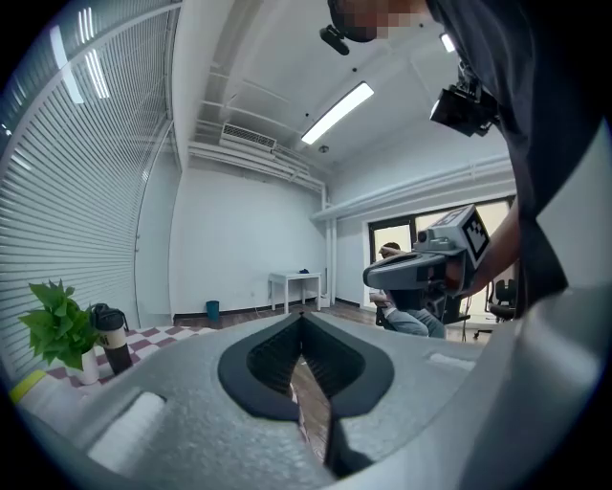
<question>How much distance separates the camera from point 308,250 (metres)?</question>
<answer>3.439 m</answer>
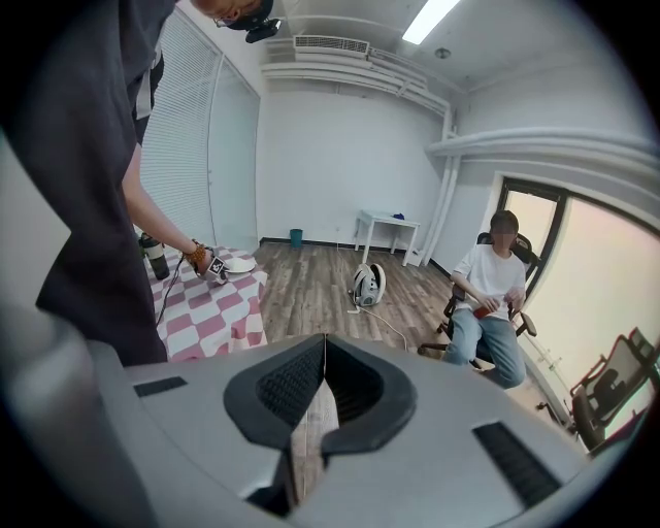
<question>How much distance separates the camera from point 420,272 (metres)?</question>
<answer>2.406 m</answer>
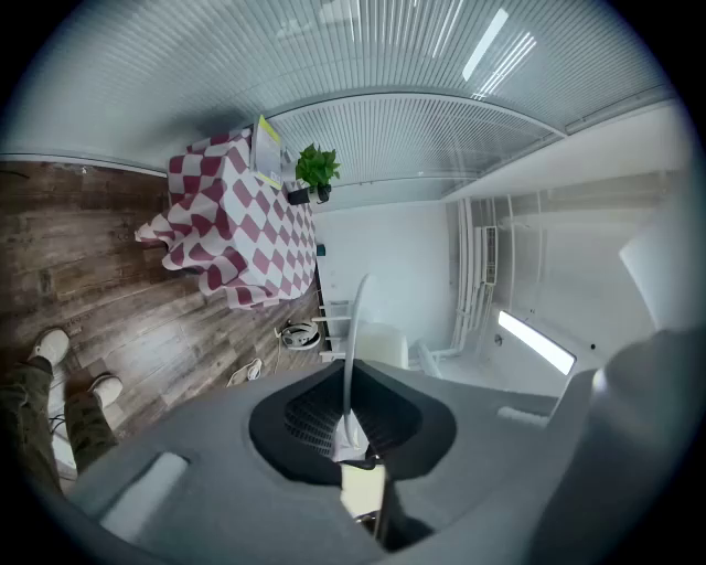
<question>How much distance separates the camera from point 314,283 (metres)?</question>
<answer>3.207 m</answer>
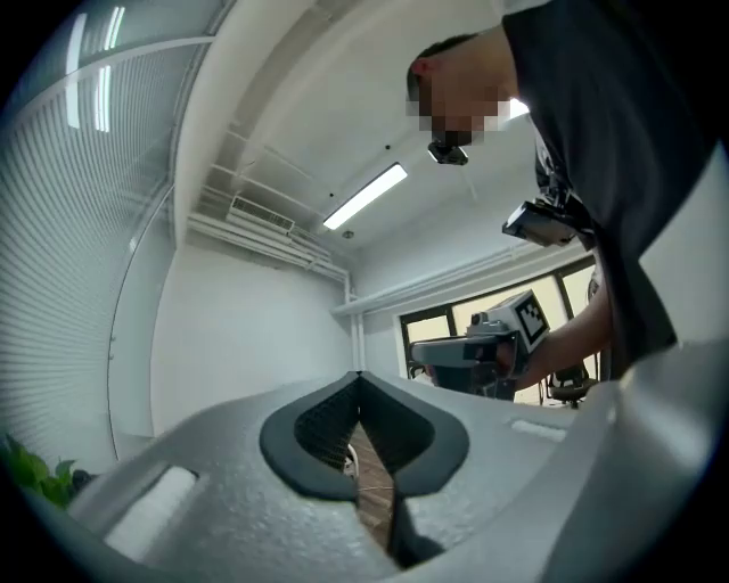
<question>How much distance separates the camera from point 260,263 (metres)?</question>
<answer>2.690 m</answer>
